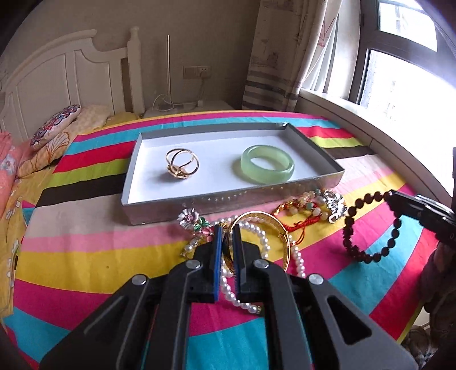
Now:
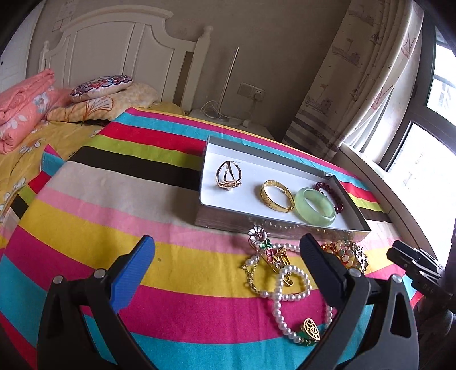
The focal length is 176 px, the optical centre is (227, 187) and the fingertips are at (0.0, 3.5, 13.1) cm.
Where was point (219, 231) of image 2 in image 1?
[156, 223]
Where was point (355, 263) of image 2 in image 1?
[330, 214]
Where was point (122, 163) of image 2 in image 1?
[73, 191]
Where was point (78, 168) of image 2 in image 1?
[42, 211]
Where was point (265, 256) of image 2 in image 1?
[204, 236]
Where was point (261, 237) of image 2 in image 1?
[192, 219]
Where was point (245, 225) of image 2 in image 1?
[178, 210]
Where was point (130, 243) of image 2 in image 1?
[84, 260]
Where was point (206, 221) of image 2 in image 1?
[138, 218]
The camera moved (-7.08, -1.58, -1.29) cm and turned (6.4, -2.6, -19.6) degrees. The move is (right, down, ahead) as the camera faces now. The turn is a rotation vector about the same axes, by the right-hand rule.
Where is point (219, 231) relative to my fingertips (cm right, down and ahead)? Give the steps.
Match in image 1: (156, 223)
Lens distortion: too large to triangulate
Estimated depth ≈ 18.4 cm
Right of the camera = (x − centre x) × depth / focal length = (219 − 227) × 18.4 / 176 = -0.8 cm
Down from the camera = (y − centre y) × depth / focal length = (231 − 187) × 18.4 / 176 = 4.6 cm
Offset = (right, down, depth) − fingertips = (-0.8, 4.6, 18.4) − (0.0, 3.5, 13.1) = (-0.8, 1.1, 5.3) cm
Between the fingers? no
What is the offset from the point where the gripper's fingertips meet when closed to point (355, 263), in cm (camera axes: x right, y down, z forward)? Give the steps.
Match in image 1: (330, 214)
Lens distortion: too large to triangulate
Estimated depth ≈ 18.2 cm
Right of the camera ≈ 18.2 cm
Down from the camera ≈ 10.8 cm
Offset = (right, down, depth) − fingertips = (18.2, 10.8, 18.2) − (0.0, 3.5, 13.1) = (18.2, 7.3, 5.1) cm
Between the fingers? no
